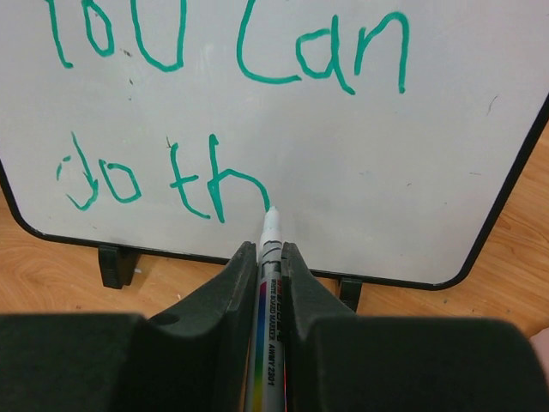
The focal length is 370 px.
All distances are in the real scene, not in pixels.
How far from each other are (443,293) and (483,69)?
0.523ft

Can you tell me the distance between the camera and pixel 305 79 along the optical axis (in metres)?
0.19

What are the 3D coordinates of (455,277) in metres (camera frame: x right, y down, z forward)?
(0.127, 0.050, 0.253)

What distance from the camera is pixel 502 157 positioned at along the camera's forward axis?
0.20 metres

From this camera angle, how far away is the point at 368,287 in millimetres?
267

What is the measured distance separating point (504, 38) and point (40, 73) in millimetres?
242

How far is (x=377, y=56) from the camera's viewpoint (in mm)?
182

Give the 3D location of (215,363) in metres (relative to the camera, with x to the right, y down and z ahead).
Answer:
(-0.010, 0.026, 0.061)

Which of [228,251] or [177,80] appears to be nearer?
[177,80]

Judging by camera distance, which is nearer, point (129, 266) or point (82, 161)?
point (82, 161)

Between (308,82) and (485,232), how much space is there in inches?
5.86

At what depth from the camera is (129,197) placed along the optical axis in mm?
246

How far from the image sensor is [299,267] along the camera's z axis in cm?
11.4

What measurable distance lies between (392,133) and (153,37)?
0.448ft

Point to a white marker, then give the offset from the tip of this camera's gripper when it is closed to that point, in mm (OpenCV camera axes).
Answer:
(270, 257), offset (0, 1, -12)

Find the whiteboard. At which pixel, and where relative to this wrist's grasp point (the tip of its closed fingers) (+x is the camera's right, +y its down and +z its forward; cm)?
[406,172], offset (7.9, -3.9, 6.6)

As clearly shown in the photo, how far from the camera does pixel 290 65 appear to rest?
0.623 ft

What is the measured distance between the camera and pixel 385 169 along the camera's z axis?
0.708ft

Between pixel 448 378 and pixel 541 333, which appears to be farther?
pixel 541 333
